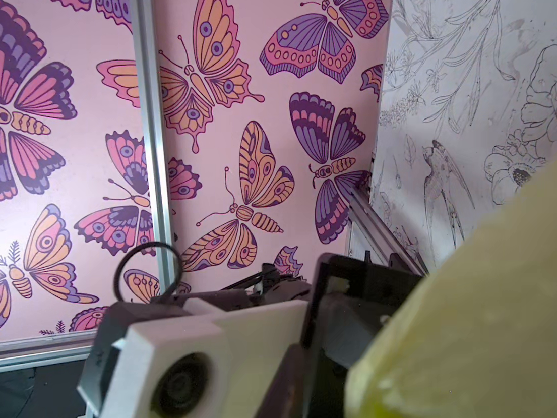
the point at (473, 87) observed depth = 13 in
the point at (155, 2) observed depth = 21 in
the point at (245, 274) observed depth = 31 in
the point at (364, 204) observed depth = 26 in
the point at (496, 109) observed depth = 12 in
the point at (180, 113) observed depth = 24 in
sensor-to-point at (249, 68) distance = 24 in
